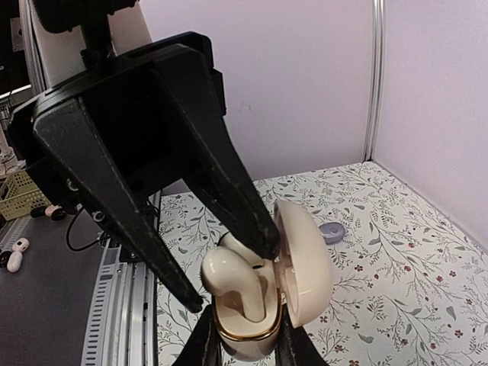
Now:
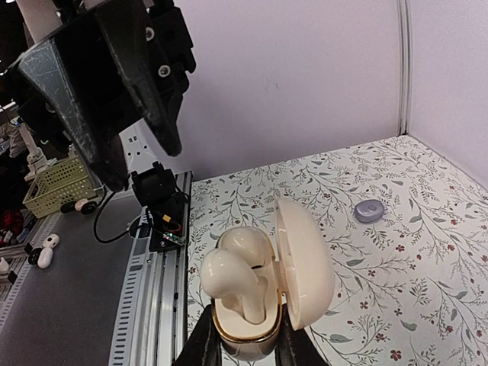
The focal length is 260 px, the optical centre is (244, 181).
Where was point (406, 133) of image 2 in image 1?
[371, 159]
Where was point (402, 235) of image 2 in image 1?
[361, 256]
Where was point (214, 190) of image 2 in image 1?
[183, 205]
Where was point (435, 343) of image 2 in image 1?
[391, 354]
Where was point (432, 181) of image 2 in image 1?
[393, 207]
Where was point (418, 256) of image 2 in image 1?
[376, 276]
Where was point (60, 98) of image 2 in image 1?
moved
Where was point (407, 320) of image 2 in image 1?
[364, 333]
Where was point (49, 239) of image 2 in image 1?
[19, 243]
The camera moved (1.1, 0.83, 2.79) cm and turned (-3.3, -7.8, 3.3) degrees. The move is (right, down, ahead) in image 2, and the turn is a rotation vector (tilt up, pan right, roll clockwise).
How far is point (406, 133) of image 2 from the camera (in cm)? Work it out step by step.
In image 1: (371, 159)
Lens distortion: too large to triangulate
Estimated depth ≈ 77.5 cm
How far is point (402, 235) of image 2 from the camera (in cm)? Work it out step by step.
In image 1: (361, 256)
Lens distortion: too large to triangulate
Estimated depth ≈ 41.5 cm
